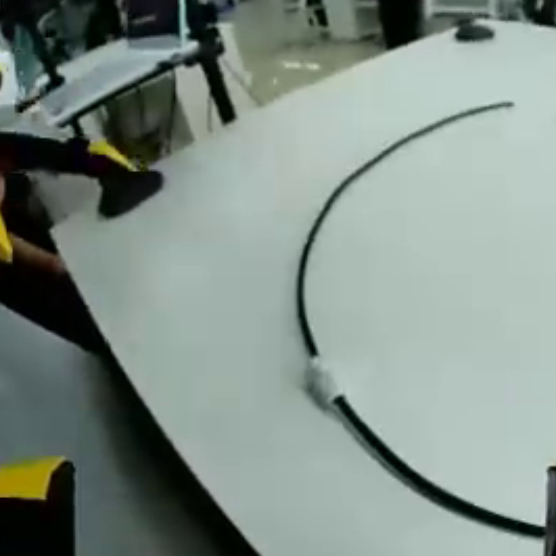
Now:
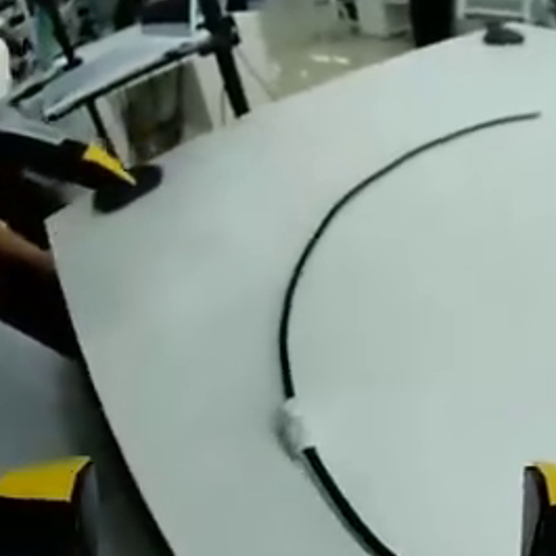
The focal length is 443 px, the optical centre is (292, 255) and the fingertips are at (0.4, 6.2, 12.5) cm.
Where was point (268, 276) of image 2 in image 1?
[280, 256]
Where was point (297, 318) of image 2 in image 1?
[311, 290]
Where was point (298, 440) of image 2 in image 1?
[328, 391]
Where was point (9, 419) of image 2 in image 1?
[44, 406]
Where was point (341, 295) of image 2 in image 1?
[350, 266]
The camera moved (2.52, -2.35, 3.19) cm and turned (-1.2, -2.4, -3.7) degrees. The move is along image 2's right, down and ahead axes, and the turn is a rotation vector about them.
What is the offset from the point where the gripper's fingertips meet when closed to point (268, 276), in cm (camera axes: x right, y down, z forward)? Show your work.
Match in image 1: (280, 256)
Lens distortion: small
With the camera's turn undone = (280, 256) rotated by (1.2, 2.4, 3.7) degrees = (299, 247)
Parallax in x = 299 - 268 = 31 px
Pixels from centre = 299 - 292 = 7 px
Depth = (focal length * move right - pixels from centre * move ahead) / parallax = (443 * 2.52 - 7 * 3.19) / 31 = (1116.36 - 22.33) / 31 = 1094.03 / 31 = 35.3 cm
Right of the camera = (x - centre x) * depth / focal length = (268 - 292) * 35.3 / 443 = -1.9 cm
Down from the camera = (y - centre y) * depth / focal length = (276 - 255) * 35.3 / 443 = 1.7 cm
Offset = (right, down, depth) - fingertips = (-1.9, 1.7, 35.3) - (0.4, 6.2, 12.5) = (-2.3, -4.5, 22.8) cm
Between the fingers? no
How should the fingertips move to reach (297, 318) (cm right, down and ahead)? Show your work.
Match in image 1: (311, 290)
Lens distortion: small
With the camera's turn undone = (311, 290) rotated by (1.2, 2.4, 3.7) degrees = (328, 283)
Parallax in y = 283 - 318 = -35 px
Pixels from centre = 283 - 255 = 28 px
Depth = (focal length * move down - pixels from centre * move ahead) / parallax = (443 * (-2.35) - 28 * 3.19) / (-35) = (-1041.05 - 89.32) / (-35) = -1130.37 / (-35) = 32.3 cm
Right of the camera = (x - centre x) * depth / focal length = (297 - 292) * 32.3 / 443 = 0.4 cm
Down from the camera = (y - centre y) * depth / focal length = (318 - 255) * 32.3 / 443 = 4.6 cm
Offset = (right, down, depth) - fingertips = (0.4, 4.6, 32.3) - (0.4, 6.2, 12.5) = (0.0, -1.6, 19.8) cm
Between the fingers? no
